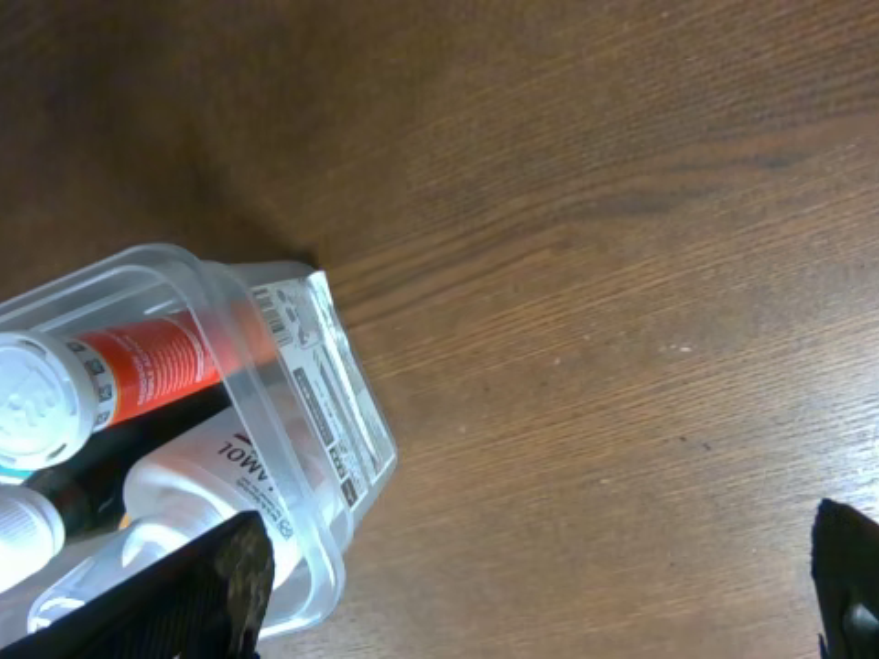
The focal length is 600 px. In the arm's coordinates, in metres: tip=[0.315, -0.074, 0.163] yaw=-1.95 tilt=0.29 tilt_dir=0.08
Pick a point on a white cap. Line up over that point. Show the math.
White cap: at (0, 539)
Going straight down, the gripper lands at: (571, 339)
Offset right in the picture ≈ -0.173 m
Offset up in the picture ≈ -0.047 m
Picture right, in the arm's axes = (cos(yaw), sin(yaw)) = (cos(-1.95), sin(-1.95)) = (-0.370, -0.929)
Picture up, in the arm's axes = (-sin(yaw), cos(yaw)) = (0.929, -0.370)
Move = offset right · picture right + offset up · picture up = -0.173 · (-0.370, -0.929) + (-0.047) · (0.929, -0.370) = (0.020, 0.178) m
Goal = tip + move = (0.315, -0.074) + (0.020, 0.178) = (0.335, 0.104) m
Length of the move = √(0.020² + 0.178²) = 0.179 m
Lined up before moving (within 0.02 m)? 0.179 ≥ 0.02, so no
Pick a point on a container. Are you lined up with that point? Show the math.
Container: at (290, 372)
Going straight down, the gripper lands at: (571, 339)
Offset right in the picture ≈ -0.093 m
Offset up in the picture ≈ -0.001 m
Picture right, in the arm's axes = (cos(yaw), sin(yaw)) = (cos(-1.95), sin(-1.95)) = (-0.370, -0.929)
Picture up, in the arm's axes = (-sin(yaw), cos(yaw)) = (0.929, -0.370)
Move = offset right · picture right + offset up · picture up = -0.093 · (-0.370, -0.929) + (-0.001) · (0.929, -0.370) = (0.033, 0.087) m
Goal = tip + move = (0.315, -0.074) + (0.033, 0.087) = (0.348, 0.013) m
Length of the move = √(0.033² + 0.087²) = 0.093 m
Lined up (within 0.02 m)? 0.093 ≥ 0.02, so no
